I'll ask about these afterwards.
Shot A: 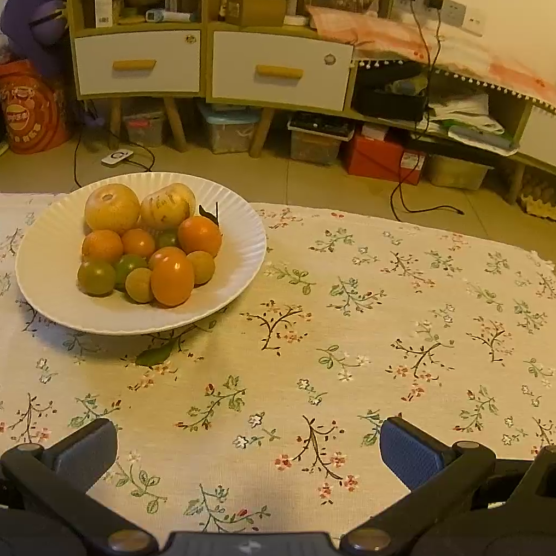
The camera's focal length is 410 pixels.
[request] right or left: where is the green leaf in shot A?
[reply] left
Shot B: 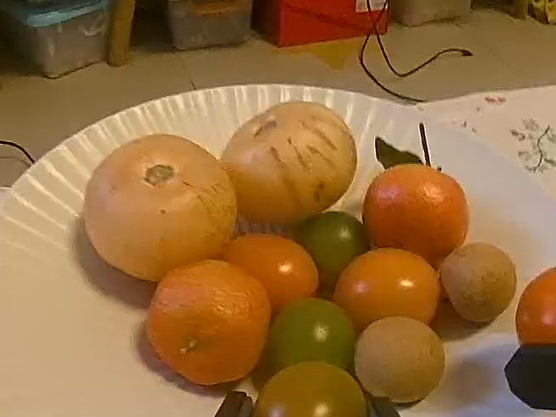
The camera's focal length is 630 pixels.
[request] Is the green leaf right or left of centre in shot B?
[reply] right
